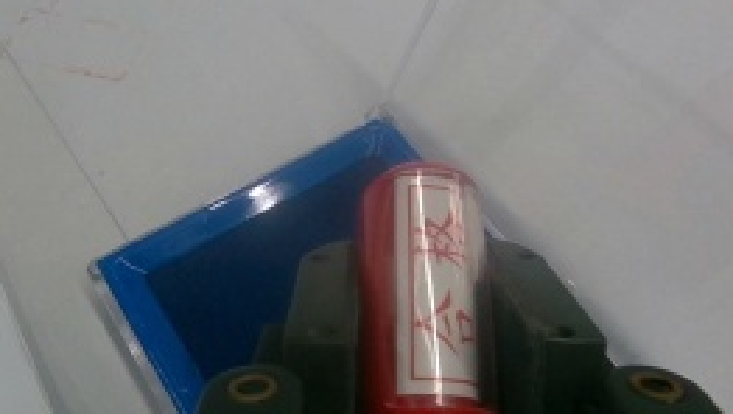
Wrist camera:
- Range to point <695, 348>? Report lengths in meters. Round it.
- About 0.15 m
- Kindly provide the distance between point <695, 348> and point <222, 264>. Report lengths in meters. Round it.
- About 0.12 m
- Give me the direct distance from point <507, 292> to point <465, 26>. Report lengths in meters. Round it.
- About 0.15 m
